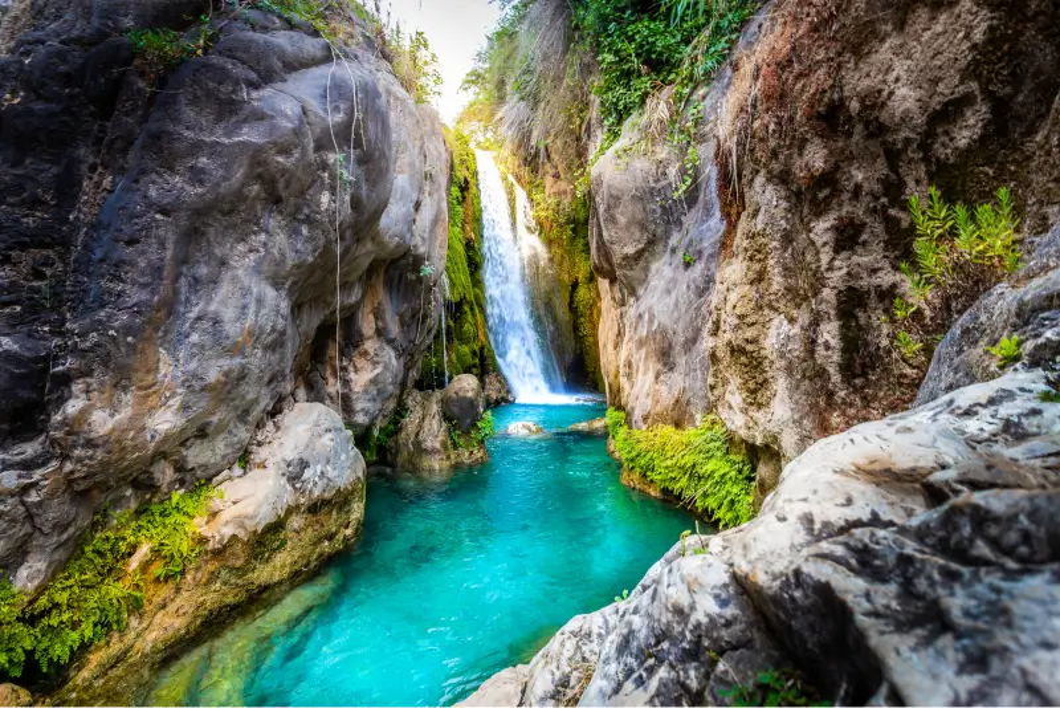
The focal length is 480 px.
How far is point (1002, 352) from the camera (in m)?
2.096
